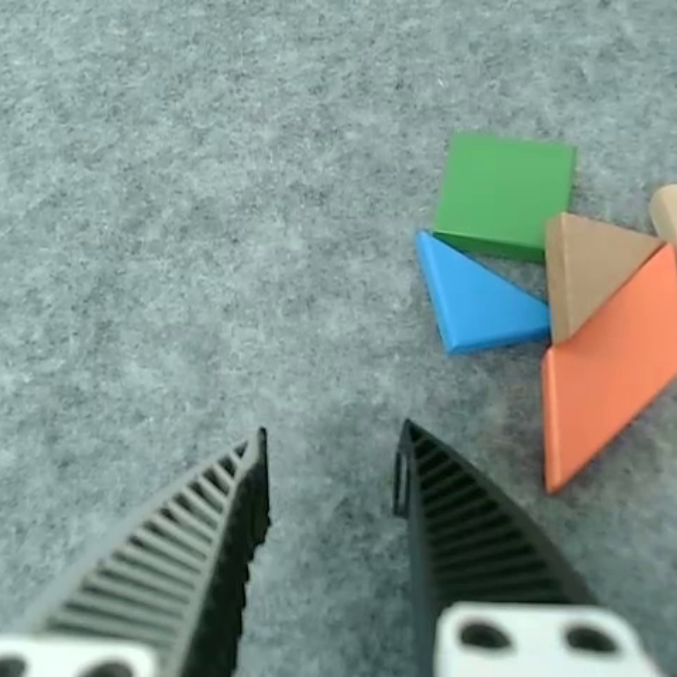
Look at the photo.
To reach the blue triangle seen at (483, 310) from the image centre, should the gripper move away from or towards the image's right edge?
Towards.
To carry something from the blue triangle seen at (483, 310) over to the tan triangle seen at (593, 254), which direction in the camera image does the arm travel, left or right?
Right.
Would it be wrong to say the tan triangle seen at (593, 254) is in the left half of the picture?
Yes.
